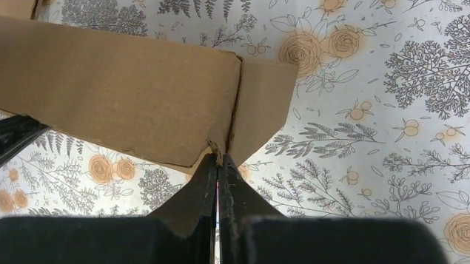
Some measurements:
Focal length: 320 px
the box at <95, 92> lateral displacement from the jaws (cm; use signs: + is right) ... -5.4
fingers to the box at <95, 92> forward along the approach axis (cm) ... 1.8
